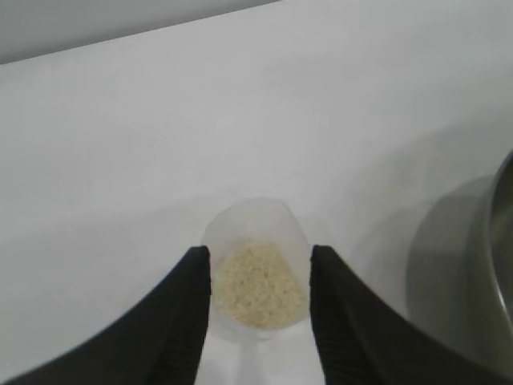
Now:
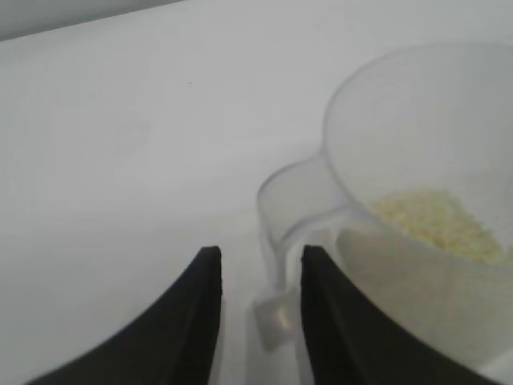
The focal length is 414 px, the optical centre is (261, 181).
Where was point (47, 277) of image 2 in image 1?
[18, 321]
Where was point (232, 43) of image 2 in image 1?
[136, 103]
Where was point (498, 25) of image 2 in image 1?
[327, 105]
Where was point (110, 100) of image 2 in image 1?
[38, 162]
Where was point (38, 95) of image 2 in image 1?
out of view
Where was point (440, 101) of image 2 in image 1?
[281, 171]
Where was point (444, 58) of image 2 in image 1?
[288, 134]
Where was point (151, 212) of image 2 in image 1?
[85, 265]
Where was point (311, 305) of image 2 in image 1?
on the gripper
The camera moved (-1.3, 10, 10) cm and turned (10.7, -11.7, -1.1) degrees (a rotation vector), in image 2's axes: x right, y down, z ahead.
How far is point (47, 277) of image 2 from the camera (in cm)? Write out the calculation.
In image 1: (18, 321)
Lens distortion: small
Without the rotation = (18, 321) rotated by (-10.7, 11.7, 1.1) degrees = (104, 392)
Disparity in y = 392 - 277 = 115 px
Pixels from centre = 392 - 181 = 211 px
Depth = (focal length · move down - pixels from centre · move ahead) / disparity = (414 · 10 - 211 · 10) / 115 = (4140 - 2110) / 115 = 2030 / 115 = 17.7 cm
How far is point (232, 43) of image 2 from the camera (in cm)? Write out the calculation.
In image 1: (136, 103)
Lens distortion: small
Without the rotation = (136, 103) rotated by (-10.7, 11.7, 1.1) degrees = (226, 181)
Disparity in y = 181 - 43 = 138 px
Pixels from centre = 181 - 181 = 0 px
Depth = (focal length · move down - pixels from centre · move ahead) / disparity = (414 · 10 - 0 · 10) / 138 = (4140 - 0) / 138 = 4140 / 138 = 30.0 cm
